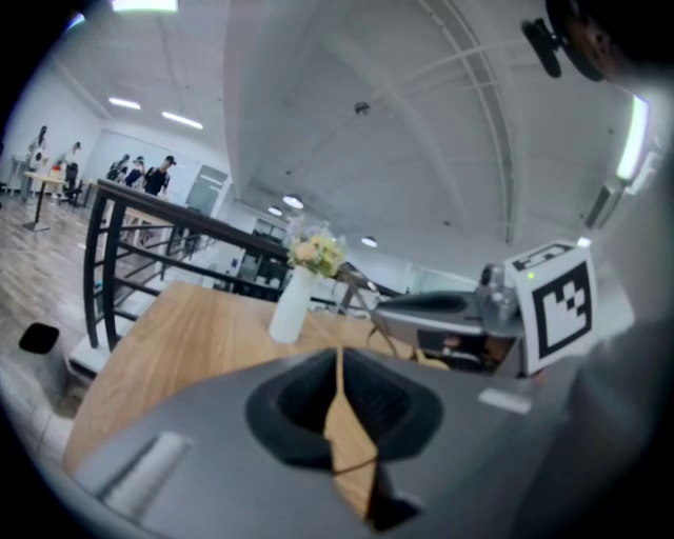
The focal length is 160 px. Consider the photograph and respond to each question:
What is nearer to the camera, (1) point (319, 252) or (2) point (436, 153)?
(1) point (319, 252)

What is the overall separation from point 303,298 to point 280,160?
174.31 inches

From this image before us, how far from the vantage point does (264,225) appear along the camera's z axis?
5.768 metres

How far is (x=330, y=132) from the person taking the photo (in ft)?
8.046

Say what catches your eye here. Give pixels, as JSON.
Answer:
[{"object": "glasses", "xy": [363, 298]}]

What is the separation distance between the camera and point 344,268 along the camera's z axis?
0.175m

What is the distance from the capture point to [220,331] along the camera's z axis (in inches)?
13.71

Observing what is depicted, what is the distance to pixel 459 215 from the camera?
136.76 inches

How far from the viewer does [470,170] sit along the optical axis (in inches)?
84.23

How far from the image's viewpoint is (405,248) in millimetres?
5697

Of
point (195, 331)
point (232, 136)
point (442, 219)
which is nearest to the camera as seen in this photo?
point (195, 331)

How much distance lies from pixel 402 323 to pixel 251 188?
6.253 meters

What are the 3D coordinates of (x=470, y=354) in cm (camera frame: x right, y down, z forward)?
(10.5, 6.7, 9.5)

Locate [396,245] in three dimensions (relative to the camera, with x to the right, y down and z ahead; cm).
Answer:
(224.2, -90.7, 584.6)

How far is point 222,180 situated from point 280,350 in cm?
498.5

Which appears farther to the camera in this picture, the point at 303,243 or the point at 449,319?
the point at 303,243

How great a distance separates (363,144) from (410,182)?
1.361 m

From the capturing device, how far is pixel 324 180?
13.305 feet
